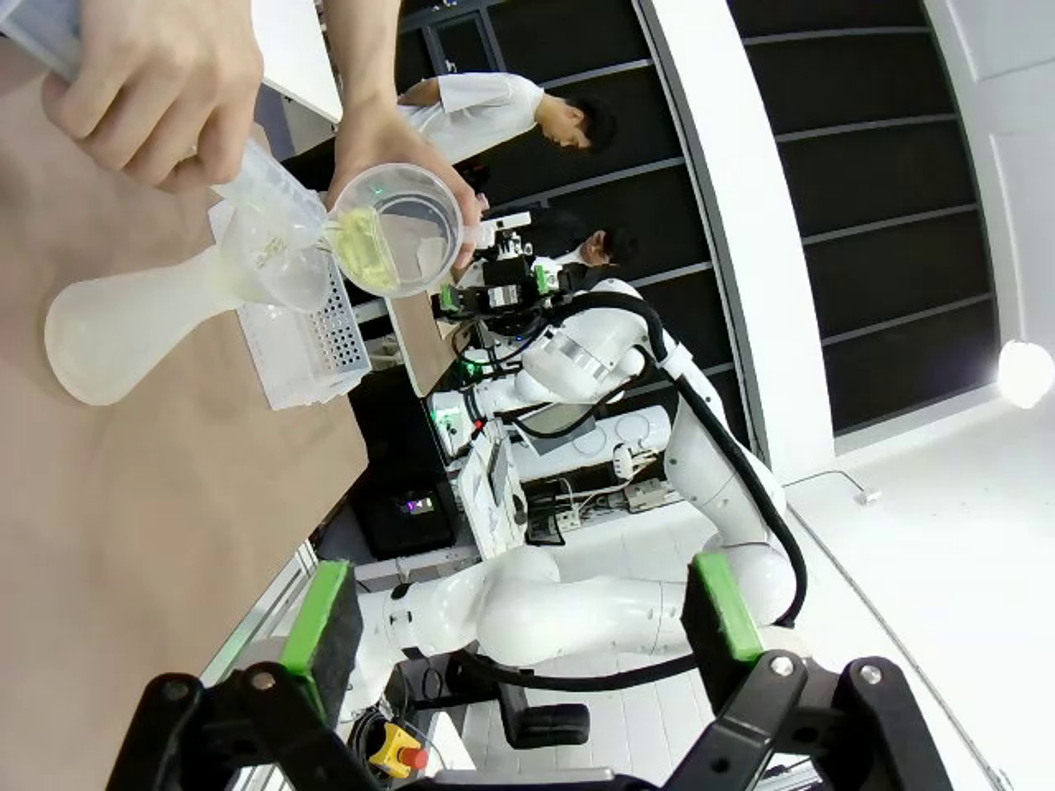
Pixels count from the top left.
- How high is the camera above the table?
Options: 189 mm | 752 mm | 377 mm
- 377 mm
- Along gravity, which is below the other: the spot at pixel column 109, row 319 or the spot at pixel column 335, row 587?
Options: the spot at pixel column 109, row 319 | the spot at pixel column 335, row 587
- the spot at pixel column 109, row 319
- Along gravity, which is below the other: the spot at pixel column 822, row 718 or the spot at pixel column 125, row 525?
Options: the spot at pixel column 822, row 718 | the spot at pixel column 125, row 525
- the spot at pixel column 125, row 525
